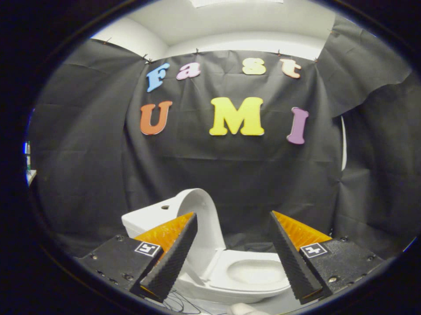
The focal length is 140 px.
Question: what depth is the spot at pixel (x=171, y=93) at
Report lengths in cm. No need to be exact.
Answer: The spot at pixel (x=171, y=93) lies at roughly 111 cm from the camera.

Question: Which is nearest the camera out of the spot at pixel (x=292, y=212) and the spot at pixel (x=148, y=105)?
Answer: Of the two, the spot at pixel (x=292, y=212) and the spot at pixel (x=148, y=105), the one nearest the camera is the spot at pixel (x=292, y=212).

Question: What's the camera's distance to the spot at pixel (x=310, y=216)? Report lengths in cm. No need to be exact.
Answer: Looking through the camera, the spot at pixel (x=310, y=216) is about 83 cm away.

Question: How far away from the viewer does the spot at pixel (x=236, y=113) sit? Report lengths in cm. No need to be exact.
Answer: From where the picture was taken, the spot at pixel (x=236, y=113) is about 100 cm away.

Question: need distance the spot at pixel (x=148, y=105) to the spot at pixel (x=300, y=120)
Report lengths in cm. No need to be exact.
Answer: The straight-line distance between the spot at pixel (x=148, y=105) and the spot at pixel (x=300, y=120) is 133 cm.

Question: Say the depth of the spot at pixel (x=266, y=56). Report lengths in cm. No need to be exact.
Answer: Relative to the camera, the spot at pixel (x=266, y=56) sits at a depth of 92 cm.

